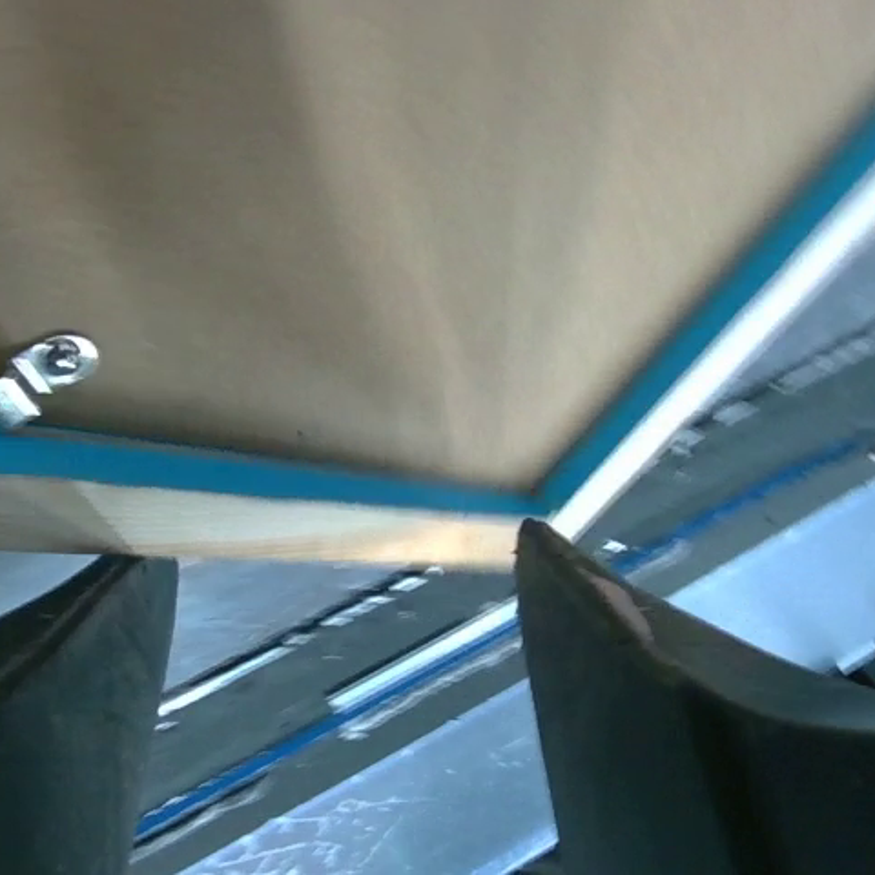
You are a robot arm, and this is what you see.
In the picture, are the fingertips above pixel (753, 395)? No.
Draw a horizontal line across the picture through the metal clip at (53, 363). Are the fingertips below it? Yes.
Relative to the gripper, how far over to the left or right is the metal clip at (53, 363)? The left/right displacement of the metal clip at (53, 363) relative to the tool tip is 0.040 m left.
